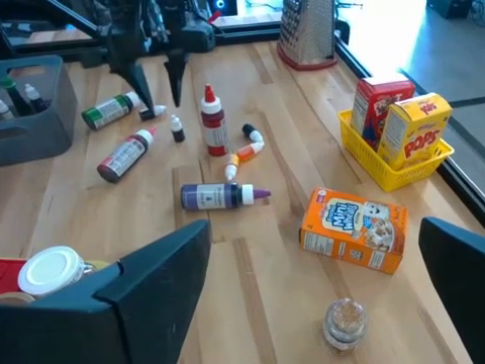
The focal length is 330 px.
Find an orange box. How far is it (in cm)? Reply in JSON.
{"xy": [353, 229], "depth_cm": 39.1}
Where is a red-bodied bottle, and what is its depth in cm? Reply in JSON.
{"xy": [216, 141], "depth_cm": 50.9}
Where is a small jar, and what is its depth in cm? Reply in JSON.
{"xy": [345, 322], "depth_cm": 30.2}
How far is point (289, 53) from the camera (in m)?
0.749
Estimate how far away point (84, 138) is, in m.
0.557
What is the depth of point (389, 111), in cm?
43.1
